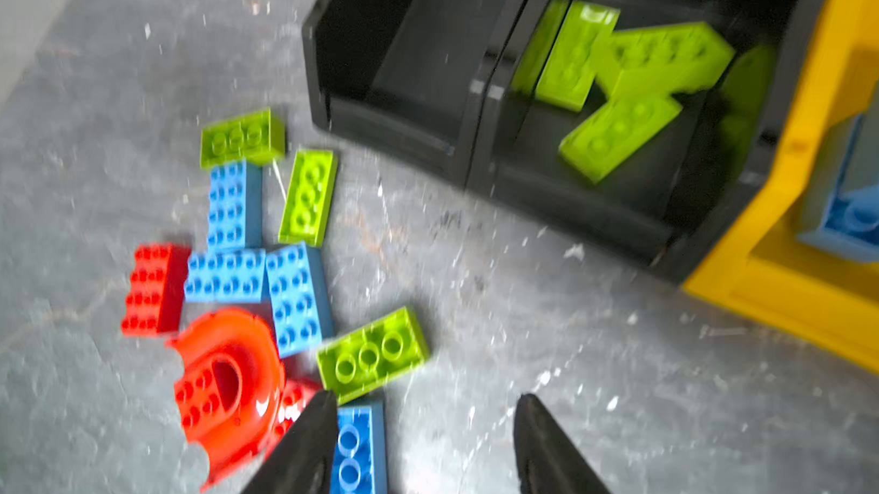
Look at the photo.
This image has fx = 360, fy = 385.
Q: If the gripper moved a little to the right in this view, would it get closer to the blue brick at (302, 319)?
A: no
Q: Were the blue brick at (302, 319) moved across to the gripper's other side, would it appear right of the gripper in the image?
A: yes
